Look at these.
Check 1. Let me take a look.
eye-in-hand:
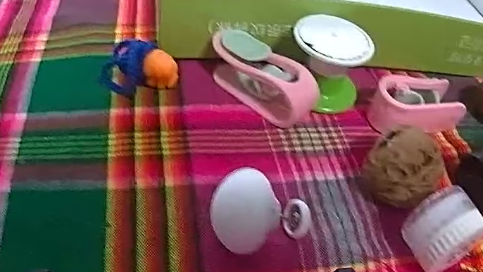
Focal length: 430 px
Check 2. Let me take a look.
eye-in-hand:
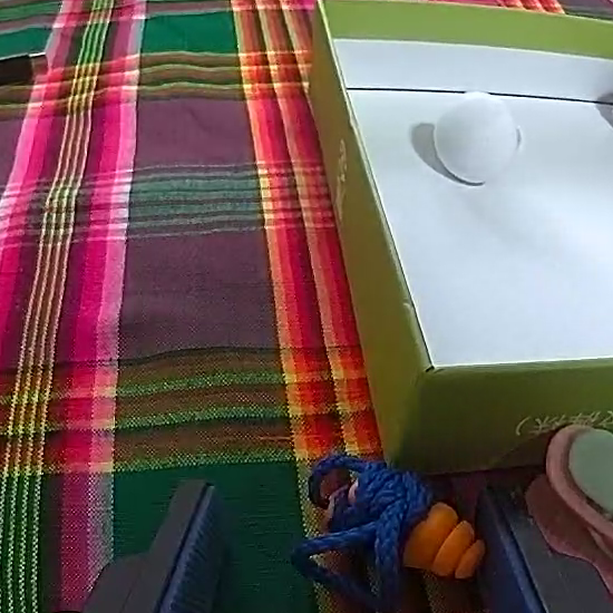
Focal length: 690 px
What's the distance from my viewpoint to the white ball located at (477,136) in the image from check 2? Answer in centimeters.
The white ball located at (477,136) in the image from check 2 sits 18.4 centimetres from the camera.
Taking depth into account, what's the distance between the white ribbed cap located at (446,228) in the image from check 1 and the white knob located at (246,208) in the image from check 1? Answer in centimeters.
Going straight from the white ribbed cap located at (446,228) in the image from check 1 to the white knob located at (246,208) in the image from check 1 covers 6.5 centimetres.
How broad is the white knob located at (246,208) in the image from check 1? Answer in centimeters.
The white knob located at (246,208) in the image from check 1 is roughly 2.3 centimetres across.
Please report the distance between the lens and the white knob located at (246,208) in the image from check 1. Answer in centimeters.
The white knob located at (246,208) in the image from check 1 is at a depth of 12.4 centimetres.
